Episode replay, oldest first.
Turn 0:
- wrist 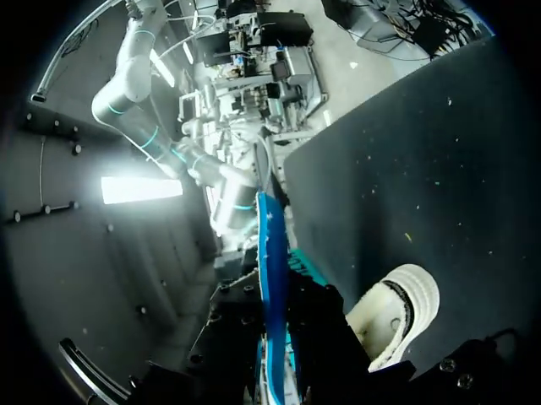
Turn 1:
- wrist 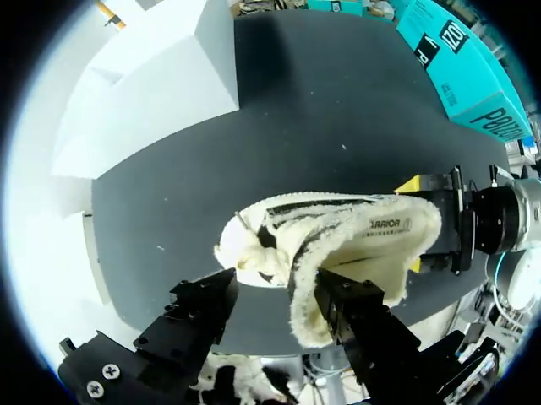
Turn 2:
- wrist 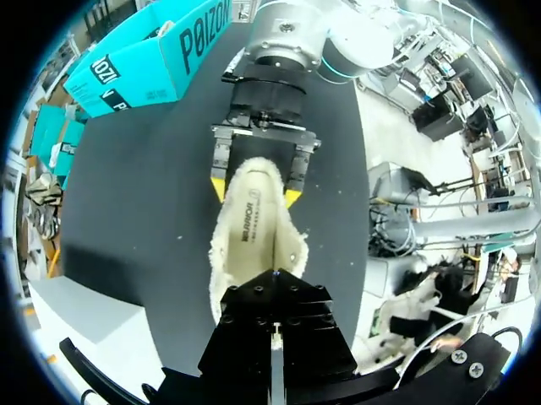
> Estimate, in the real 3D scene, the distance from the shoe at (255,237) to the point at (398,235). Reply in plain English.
The estimated distance from the point at (398,235) to the shoe at (255,237) is 974 mm.
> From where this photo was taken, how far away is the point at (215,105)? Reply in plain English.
Along the camera's viewing axis, the point at (215,105) is 271 mm out.
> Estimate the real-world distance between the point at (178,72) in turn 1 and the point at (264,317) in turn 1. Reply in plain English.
Going straight from the point at (178,72) in turn 1 to the point at (264,317) in turn 1 covers 305 mm.
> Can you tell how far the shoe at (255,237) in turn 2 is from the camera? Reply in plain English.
The shoe at (255,237) in turn 2 has a depth from the camera of 228 mm.
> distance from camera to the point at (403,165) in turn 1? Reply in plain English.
The camera sees the point at (403,165) in turn 1 at a depth of 198 mm.
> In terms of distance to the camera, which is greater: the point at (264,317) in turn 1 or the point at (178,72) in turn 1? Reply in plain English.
In terms of distance to the camera, between the point at (264,317) in turn 1 and the point at (178,72) in turn 1 the larger belongs to the point at (264,317) in turn 1.
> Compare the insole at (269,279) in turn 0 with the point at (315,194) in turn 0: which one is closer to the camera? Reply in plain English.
In the depth comparison of the insole at (269,279) in turn 0 and the point at (315,194) in turn 0, the closer one is the insole at (269,279) in turn 0.
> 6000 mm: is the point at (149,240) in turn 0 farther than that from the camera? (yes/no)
No.
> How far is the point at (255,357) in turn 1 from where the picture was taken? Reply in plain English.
Relative to the camera, the point at (255,357) in turn 1 sits at a depth of 217 mm.
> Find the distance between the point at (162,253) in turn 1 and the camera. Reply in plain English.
The range from the camera to the point at (162,253) in turn 1 is 222 mm.
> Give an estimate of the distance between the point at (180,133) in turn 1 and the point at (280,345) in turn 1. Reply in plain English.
The Euclidean distance from the point at (180,133) in turn 1 to the point at (280,345) in turn 1 measures 352 mm.
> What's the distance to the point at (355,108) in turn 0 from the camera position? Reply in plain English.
The distance between the lens and the point at (355,108) in turn 0 is 185 mm.
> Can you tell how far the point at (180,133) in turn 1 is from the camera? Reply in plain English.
In camera coordinates, the point at (180,133) in turn 1 has a depth of 218 mm.
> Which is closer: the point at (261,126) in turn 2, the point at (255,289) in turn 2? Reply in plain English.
Between the point at (261,126) in turn 2 and the point at (255,289) in turn 2, the one closer to the camera is the point at (255,289) in turn 2.
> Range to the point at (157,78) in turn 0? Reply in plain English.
The point at (157,78) in turn 0 has a depth from the camera of 2729 mm.
